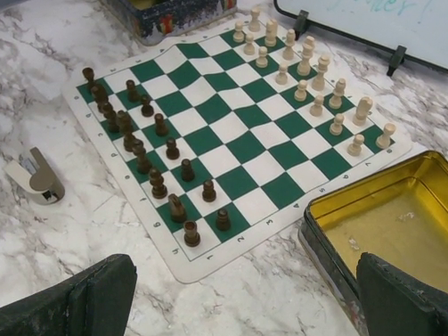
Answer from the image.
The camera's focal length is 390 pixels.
Aligning the TCP with the dark pawn near (191, 227) requires a shift to the left.
The separation between the fingertips and the board near (256, 145) measures 33 cm.
The along-axis distance from the fingertips to the dark pawn near (191, 227) works out to 16 cm.
